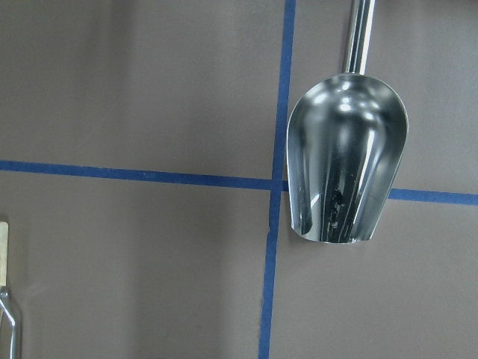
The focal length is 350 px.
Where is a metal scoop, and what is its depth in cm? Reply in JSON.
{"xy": [347, 129], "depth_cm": 28.4}
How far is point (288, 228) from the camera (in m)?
0.33
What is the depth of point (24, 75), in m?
0.34
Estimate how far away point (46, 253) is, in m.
0.34
